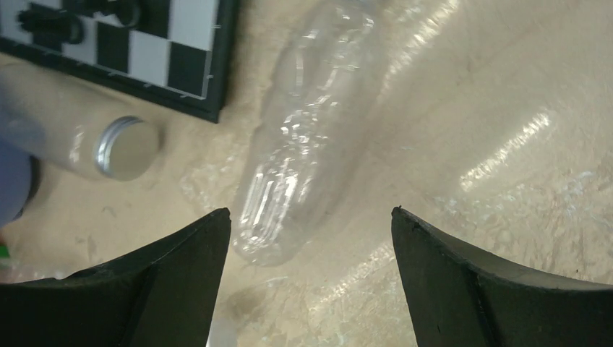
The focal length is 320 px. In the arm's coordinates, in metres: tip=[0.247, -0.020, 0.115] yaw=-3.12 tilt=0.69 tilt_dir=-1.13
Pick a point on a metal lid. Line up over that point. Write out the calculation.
Metal lid: at (129, 146)
Going straight down, the gripper lands at: (353, 186)
Error right in the picture ≈ -0.170 m
Error up in the picture ≈ 0.032 m
Picture right, in the arm's axes = (cos(yaw), sin(yaw)) = (cos(-3.12), sin(-3.12)) = (-1.000, -0.022)
Picture up, in the arm's axes = (-sin(yaw), cos(yaw)) = (0.022, -1.000)
Move = error right * picture right + error up * picture up = -0.170 * (-1.000, -0.022) + 0.032 * (0.022, -1.000) = (0.171, -0.028) m
Goal = tip + move = (0.247, -0.020) + (0.171, -0.028) = (0.418, -0.048) m
Length of the move = sqrt(0.171^2 + (-0.028)^2) = 0.173 m
Lined up already (within 0.02 m)? 0.173 >= 0.02, so no
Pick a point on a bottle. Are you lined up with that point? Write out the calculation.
Bottle: at (307, 139)
Going straight down, the gripper lands at: (353, 186)
Error right in the picture ≈ -0.022 m
Error up in the picture ≈ 0.039 m
Picture right, in the arm's axes = (cos(yaw), sin(yaw)) = (cos(-3.12), sin(-3.12)) = (-1.000, -0.022)
Picture up, in the arm's axes = (-sin(yaw), cos(yaw)) = (0.022, -1.000)
Move = error right * picture right + error up * picture up = -0.022 * (-1.000, -0.022) + 0.039 * (0.022, -1.000) = (0.023, -0.039) m
Goal = tip + move = (0.247, -0.020) + (0.023, -0.039) = (0.270, -0.059) m
Length of the move = sqrt(0.023^2 + (-0.039)^2) = 0.045 m
Lined up (within 0.02 m)? 0.045 >= 0.02, so no
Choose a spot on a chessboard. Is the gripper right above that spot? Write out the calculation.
Chessboard: at (160, 61)
Going straight down, the gripper lands at: (353, 186)
Error right in the picture ≈ -0.147 m
Error up in the picture ≈ 0.097 m
Picture right, in the arm's axes = (cos(yaw), sin(yaw)) = (cos(-3.12), sin(-3.12)) = (-1.000, -0.022)
Picture up, in the arm's axes = (-sin(yaw), cos(yaw)) = (0.022, -1.000)
Move = error right * picture right + error up * picture up = -0.147 * (-1.000, -0.022) + 0.097 * (0.022, -1.000) = (0.149, -0.094) m
Goal = tip + move = (0.247, -0.020) + (0.149, -0.094) = (0.396, -0.114) m
Length of the move = sqrt(0.149^2 + (-0.094)^2) = 0.176 m
Lined up (within 0.02 m)? 0.176 >= 0.02, so no
